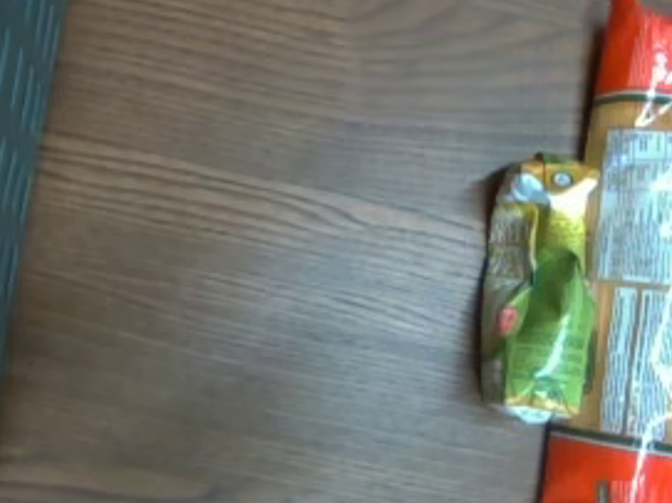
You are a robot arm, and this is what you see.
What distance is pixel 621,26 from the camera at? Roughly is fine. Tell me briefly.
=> About 436 mm.
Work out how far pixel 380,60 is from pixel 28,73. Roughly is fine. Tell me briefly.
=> Close to 191 mm.
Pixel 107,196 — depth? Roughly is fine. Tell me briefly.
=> Around 431 mm.
